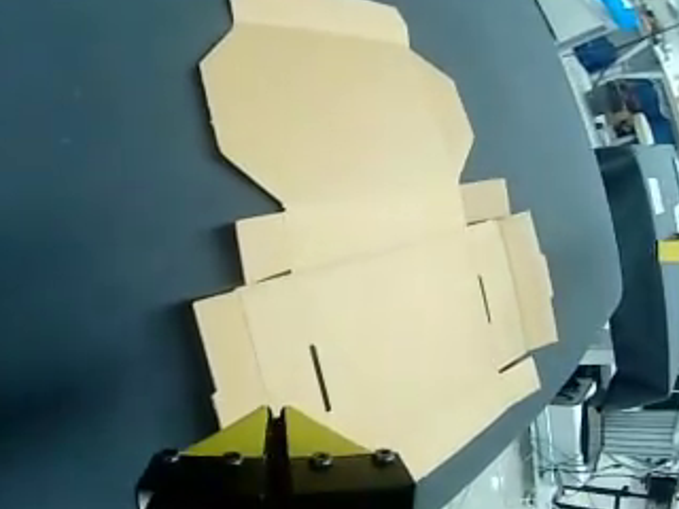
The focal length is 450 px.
**Question:** Which one is deeper in the image, the surface at column 287, row 448 or the surface at column 624, row 153?
**Answer:** That would be the surface at column 624, row 153.

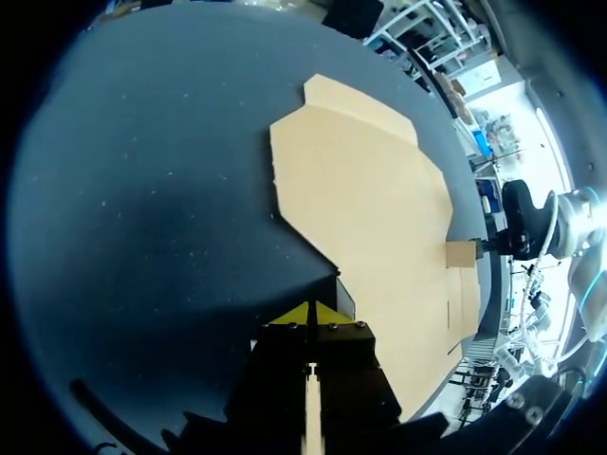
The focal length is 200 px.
**Question:** Which one is deeper in the image, the surface at column 207, row 213 or the surface at column 342, row 305?
**Answer:** That would be the surface at column 342, row 305.

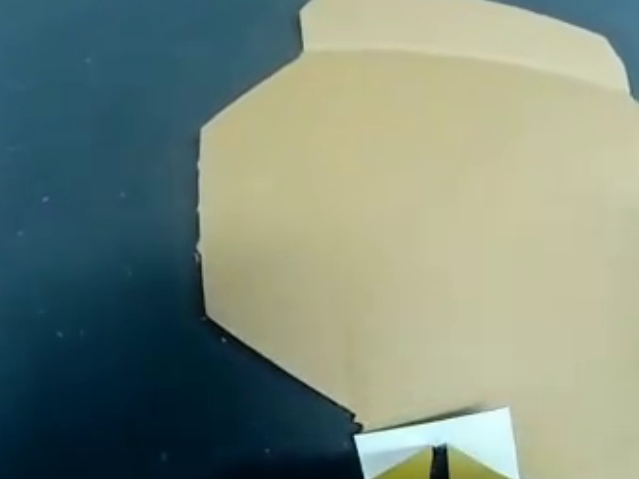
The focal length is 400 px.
**Question:** Which one is deeper in the image, the surface at column 230, row 12 or the surface at column 166, row 132?
**Answer:** That would be the surface at column 230, row 12.

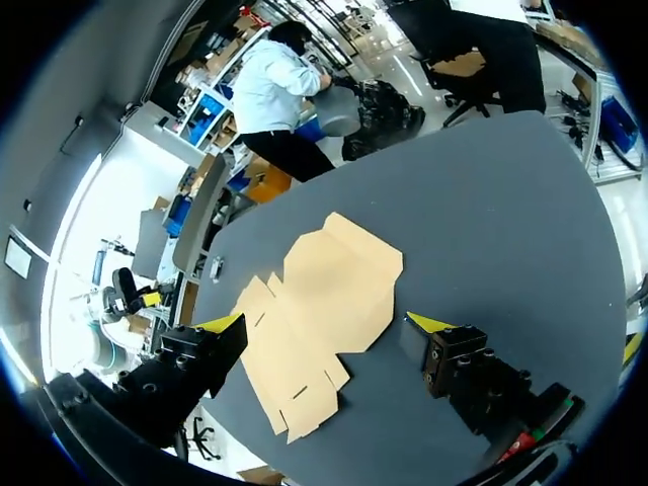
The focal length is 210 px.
**Question:** Which one is deeper in the image, the surface at column 463, row 141 or the surface at column 383, row 403?
**Answer:** That would be the surface at column 463, row 141.

